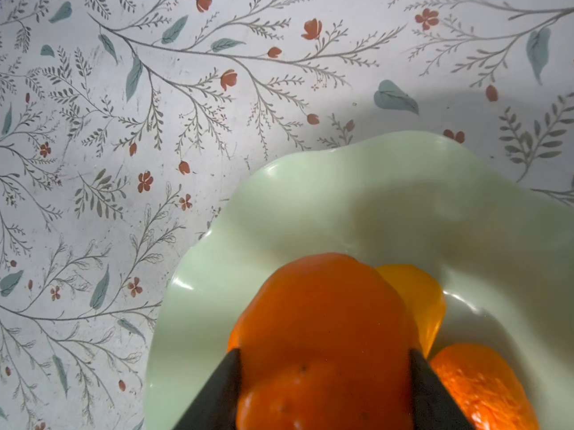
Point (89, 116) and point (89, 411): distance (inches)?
9.1
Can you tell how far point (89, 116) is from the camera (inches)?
11.7
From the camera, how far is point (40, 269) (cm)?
30.4
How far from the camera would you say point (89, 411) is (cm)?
26.6
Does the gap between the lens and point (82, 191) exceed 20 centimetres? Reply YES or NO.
YES.
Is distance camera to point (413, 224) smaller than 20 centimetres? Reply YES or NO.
YES.
